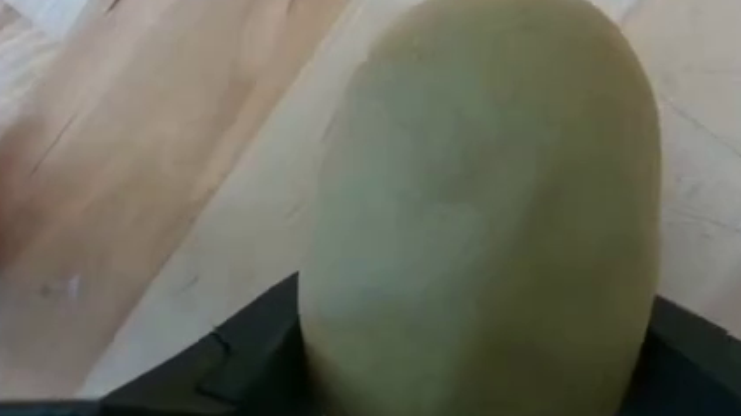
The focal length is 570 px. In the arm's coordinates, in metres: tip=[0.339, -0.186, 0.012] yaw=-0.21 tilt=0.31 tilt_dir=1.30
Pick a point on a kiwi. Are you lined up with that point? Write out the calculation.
Kiwi: pixel (483, 223)
Going straight down, the gripper lands at: (452, 285)
Error right in the picture ≈ -0.002 m
Error up in the picture ≈ 0.017 m
Picture right, in the arm's axes = (cos(yaw), sin(yaw)) = (cos(-0.21), sin(-0.21)) = (0.978, -0.208)
Picture up, in the arm's axes = (-sin(yaw), cos(yaw)) = (0.208, 0.978)
Move = error right × picture right + error up × picture up = -0.002 × (0.978, -0.208) + 0.017 × (0.208, 0.978) = (0.002, 0.017) m
New position = tip + move = (0.339, -0.186) + (0.002, 0.017) = (0.341, -0.169) m
Length of the move = √(0.002² + 0.017²) = 0.017 m
Lined up (within 0.02 m)? 0.017 < 0.02, so yes
